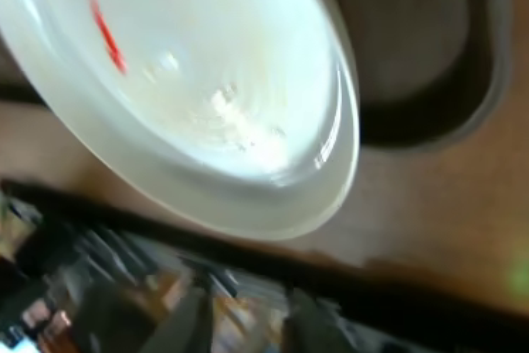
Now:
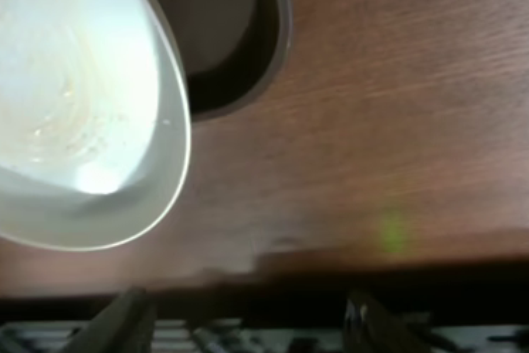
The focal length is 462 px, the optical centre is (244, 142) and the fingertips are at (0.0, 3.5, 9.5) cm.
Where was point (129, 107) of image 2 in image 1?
[289, 125]
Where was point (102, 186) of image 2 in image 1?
[242, 177]
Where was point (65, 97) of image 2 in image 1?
[228, 98]
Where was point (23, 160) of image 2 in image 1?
[175, 135]
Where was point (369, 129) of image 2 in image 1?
out of view
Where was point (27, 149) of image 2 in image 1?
[180, 128]
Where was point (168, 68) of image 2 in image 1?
[342, 107]
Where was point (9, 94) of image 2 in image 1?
[175, 81]
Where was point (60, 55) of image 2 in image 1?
[232, 63]
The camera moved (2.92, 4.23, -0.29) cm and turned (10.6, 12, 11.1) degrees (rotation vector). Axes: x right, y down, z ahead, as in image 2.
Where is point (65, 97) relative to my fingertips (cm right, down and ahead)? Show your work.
In image 1: (228, 98)
Lens distortion: small
With the camera's turn undone = (228, 98) rotated by (-10.6, -12, -11.1) degrees = (129, 197)
Disparity in y = 197 − 97 = 100 px
Pixels from centre = 197 − 142 = 55 px
Depth = (focal length × move down − pixels from centre × move ahead) ÷ disparity = (462 × 4.23 − 55 × (-0.29)) ÷ 100 = (1954.26 − (-15.95)) ÷ 100 = 1970.21 ÷ 100 = 19.7 cm
Right of the camera = (x − centre x) × depth ÷ focal length = (65 − 244) × 19.7 ÷ 462 = -7.6 cm
Down from the camera = (y − centre y) × depth ÷ focal length = (97 − 142) × 19.7 ÷ 462 = -1.9 cm
From the fingertips = (right, down, depth) − fingertips = (-7.6, -1.9, 19.7) − (0.0, 3.5, 9.5) = (-7.6, -5.4, 10.2) cm
Would closing now pinch that exact spot? no
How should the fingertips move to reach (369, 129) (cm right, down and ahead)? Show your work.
In image 1: out of view, so can't triangulate
Estimated depth ≈ 19.3 cm
Right of the camera = (x − centre x) × depth ÷ focal length = (369 − 244) × 19.3 ÷ 462 = 5.2 cm
Down from the camera = (y − centre y) × depth ÷ focal length = (129 − 142) × 19.3 ÷ 462 = -0.5 cm
From the fingertips = (right, down, depth) − fingertips = (5.2, -0.5, 19.3) − (0.0, 3.5, 9.5) = (5.2, -4.0, 9.8) cm
Would closing now pinch that exact spot? no
